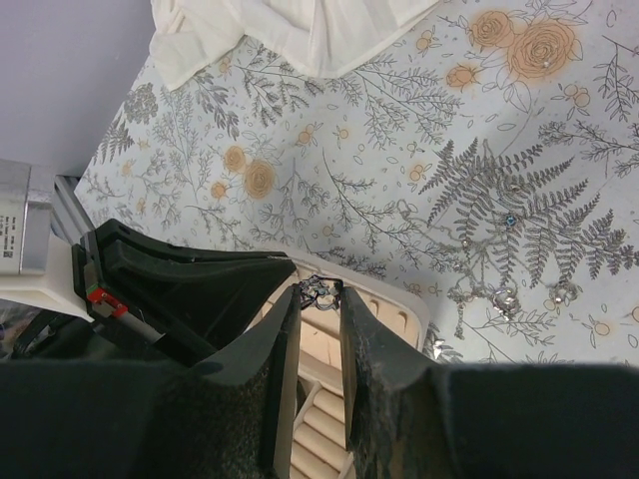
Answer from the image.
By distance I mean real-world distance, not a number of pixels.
* **Distance (pixel (x=522, y=187), pixel (x=12, y=289)):** 30.9 centimetres
* **lens-to-pixel (x=519, y=282) distance:** 28.5 centimetres
* **range pixel (x=519, y=282) to pixel (x=541, y=133):** 10.9 centimetres
* **farther one between pixel (x=12, y=289) and pixel (x=590, y=443):** pixel (x=12, y=289)
* **line length pixel (x=590, y=443) to pixel (x=69, y=25):** 59.1 centimetres
* **camera depth of pixel (x=541, y=133):** 27.9 centimetres
